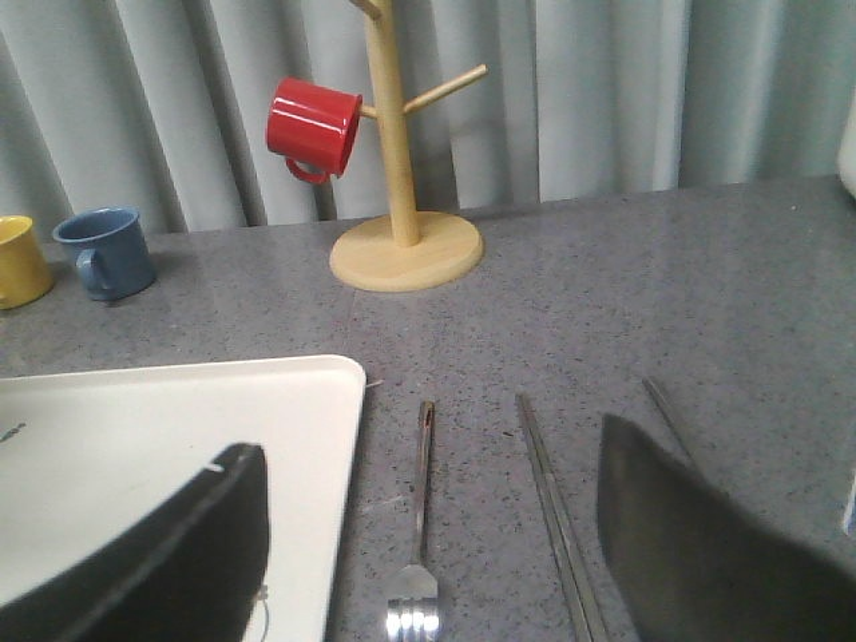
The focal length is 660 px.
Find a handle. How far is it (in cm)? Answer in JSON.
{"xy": [90, 268], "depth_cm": 58.9}
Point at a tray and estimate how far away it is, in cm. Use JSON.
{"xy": [99, 444], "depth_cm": 44.2}
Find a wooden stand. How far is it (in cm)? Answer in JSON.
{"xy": [405, 250], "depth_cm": 62.3}
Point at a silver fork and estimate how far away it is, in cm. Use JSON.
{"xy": [411, 589], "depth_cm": 32.9}
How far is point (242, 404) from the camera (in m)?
0.47
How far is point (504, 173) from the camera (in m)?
0.72
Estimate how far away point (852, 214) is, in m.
0.61
